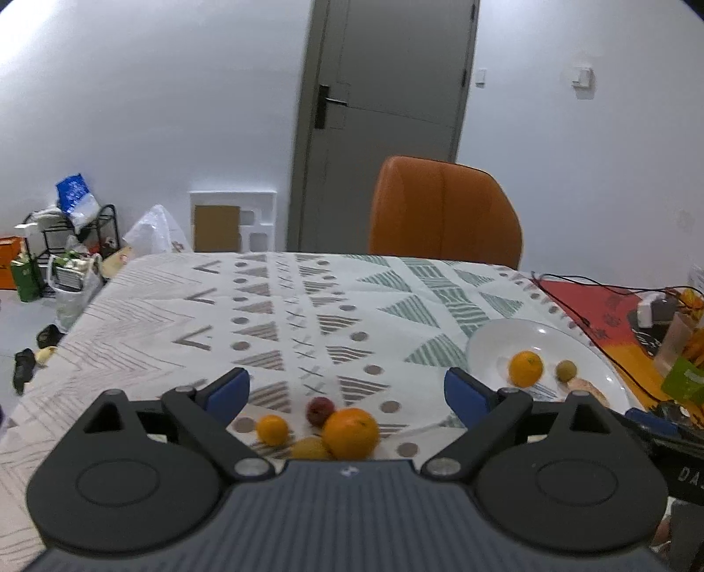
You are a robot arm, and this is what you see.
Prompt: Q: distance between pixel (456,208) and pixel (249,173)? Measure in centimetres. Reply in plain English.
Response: The straight-line distance between pixel (456,208) and pixel (249,173) is 112.3 cm.

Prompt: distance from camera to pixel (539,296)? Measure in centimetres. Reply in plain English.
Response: The estimated depth of pixel (539,296) from the camera is 47.9 cm.

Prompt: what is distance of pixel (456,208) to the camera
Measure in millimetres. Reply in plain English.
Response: The camera sees pixel (456,208) at a depth of 824 mm.

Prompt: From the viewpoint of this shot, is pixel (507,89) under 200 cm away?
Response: yep

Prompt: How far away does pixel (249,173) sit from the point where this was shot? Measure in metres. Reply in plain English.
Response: Relative to the camera, pixel (249,173) sits at a depth of 1.525 m.

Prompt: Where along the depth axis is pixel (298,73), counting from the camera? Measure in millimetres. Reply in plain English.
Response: The distance between the lens and pixel (298,73) is 1312 mm.

